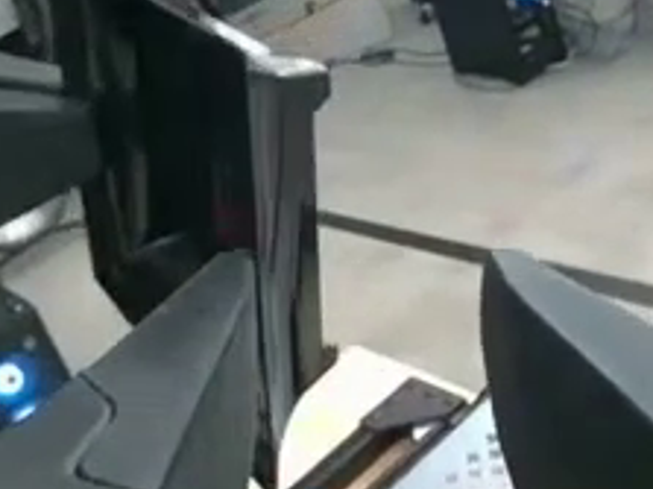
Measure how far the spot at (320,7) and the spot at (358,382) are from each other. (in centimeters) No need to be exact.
Approximately 461 centimeters.
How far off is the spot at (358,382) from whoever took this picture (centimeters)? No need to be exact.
Approximately 83 centimeters.
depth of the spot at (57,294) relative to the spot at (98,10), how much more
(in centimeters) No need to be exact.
Approximately 314 centimeters.
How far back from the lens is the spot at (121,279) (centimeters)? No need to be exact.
Approximately 16 centimeters.
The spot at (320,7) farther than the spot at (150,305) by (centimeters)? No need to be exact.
Approximately 504 centimeters.
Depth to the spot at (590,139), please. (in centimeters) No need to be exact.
Approximately 295 centimeters.
